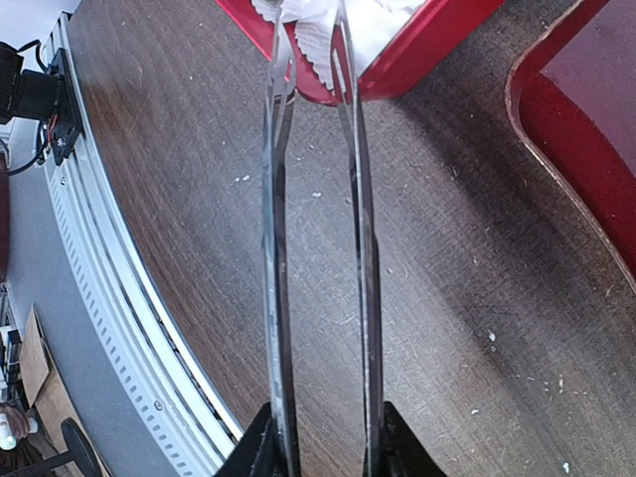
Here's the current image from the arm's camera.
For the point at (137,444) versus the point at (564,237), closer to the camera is the point at (564,237).
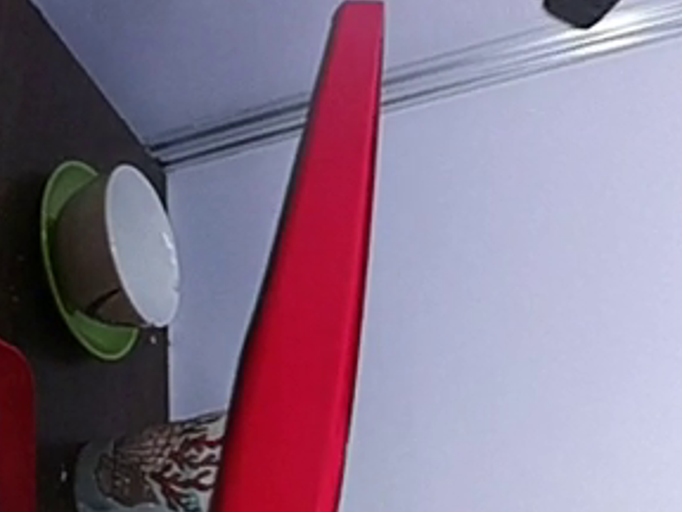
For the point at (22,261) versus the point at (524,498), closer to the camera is the point at (22,261).
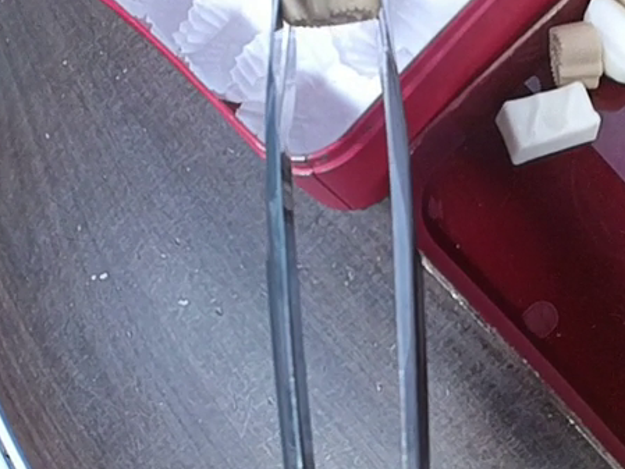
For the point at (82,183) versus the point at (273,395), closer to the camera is the point at (273,395).
